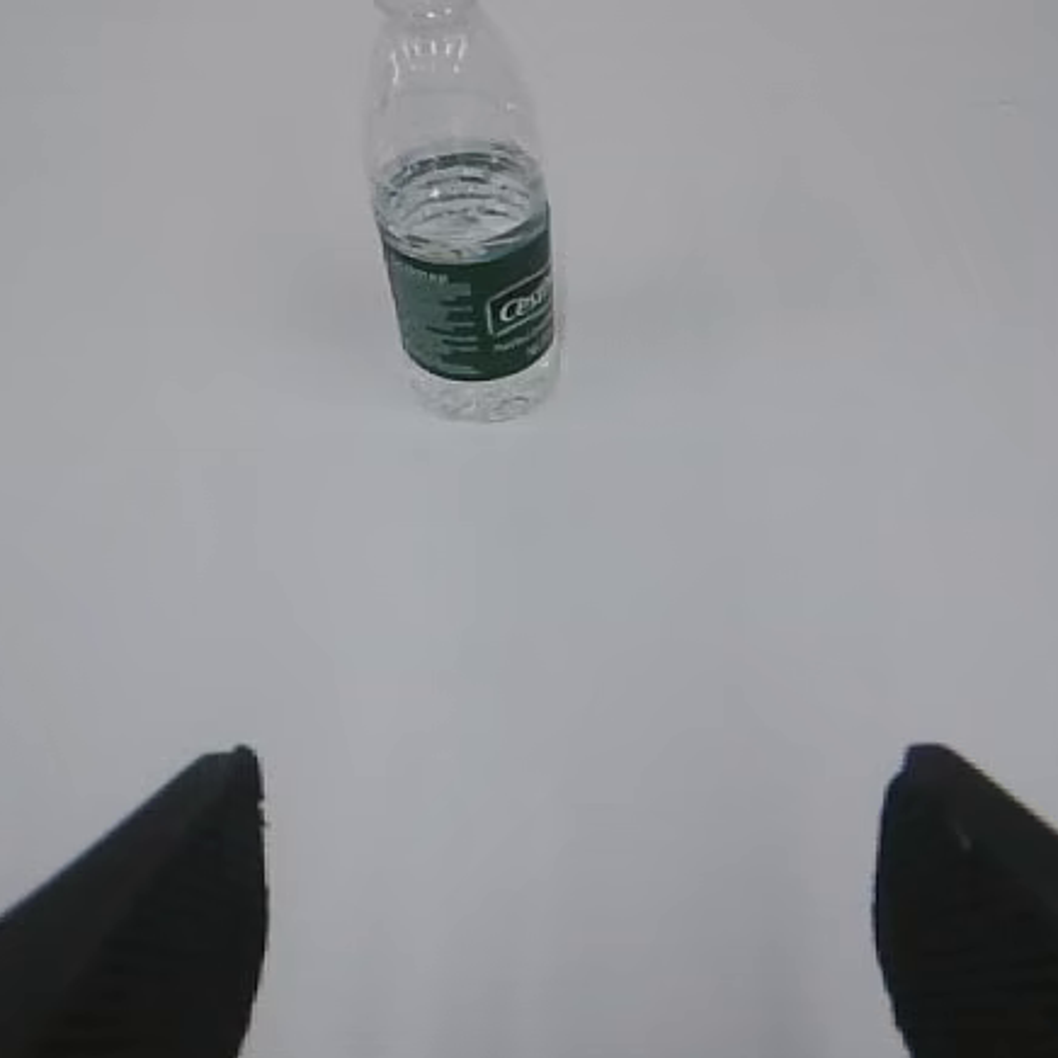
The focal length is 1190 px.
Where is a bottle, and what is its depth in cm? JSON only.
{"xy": [467, 224], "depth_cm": 38.8}
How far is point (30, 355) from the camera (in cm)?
48.4
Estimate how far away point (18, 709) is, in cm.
38.3
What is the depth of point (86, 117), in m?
0.58
